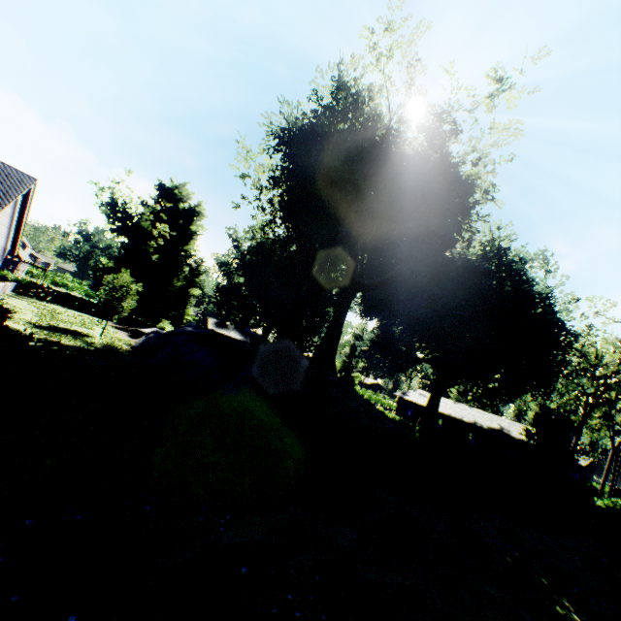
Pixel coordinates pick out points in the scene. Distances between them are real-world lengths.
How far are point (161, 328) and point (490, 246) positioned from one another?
108 feet

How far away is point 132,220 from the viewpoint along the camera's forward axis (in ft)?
154

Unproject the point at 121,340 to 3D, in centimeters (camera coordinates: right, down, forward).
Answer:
(-1502, 236, 2472)

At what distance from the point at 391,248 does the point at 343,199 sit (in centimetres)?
1245

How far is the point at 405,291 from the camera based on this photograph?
37.4m

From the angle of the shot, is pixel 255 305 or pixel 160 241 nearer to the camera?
pixel 160 241

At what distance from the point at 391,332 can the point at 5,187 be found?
4190 cm

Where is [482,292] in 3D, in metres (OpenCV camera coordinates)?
(18.43, -1.92, 33.22)

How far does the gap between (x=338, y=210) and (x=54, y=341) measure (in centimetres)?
1802

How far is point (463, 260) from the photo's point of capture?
31750 millimetres

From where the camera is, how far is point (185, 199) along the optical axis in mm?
51250

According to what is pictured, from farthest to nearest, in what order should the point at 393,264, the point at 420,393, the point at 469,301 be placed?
1. the point at 420,393
2. the point at 393,264
3. the point at 469,301

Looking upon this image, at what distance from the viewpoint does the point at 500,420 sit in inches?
1694

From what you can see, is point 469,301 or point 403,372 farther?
point 403,372

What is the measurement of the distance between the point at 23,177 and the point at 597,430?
210 ft

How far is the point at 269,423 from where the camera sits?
7.68m

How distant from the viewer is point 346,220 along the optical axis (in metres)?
21.9

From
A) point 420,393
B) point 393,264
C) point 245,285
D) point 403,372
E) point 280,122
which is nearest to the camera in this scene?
point 280,122

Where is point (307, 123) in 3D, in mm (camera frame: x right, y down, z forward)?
(-312, -17135, 28484)

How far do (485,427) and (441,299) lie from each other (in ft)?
66.8

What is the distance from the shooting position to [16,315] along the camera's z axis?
60.4ft

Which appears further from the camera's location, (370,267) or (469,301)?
(370,267)

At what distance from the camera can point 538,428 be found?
25656 mm
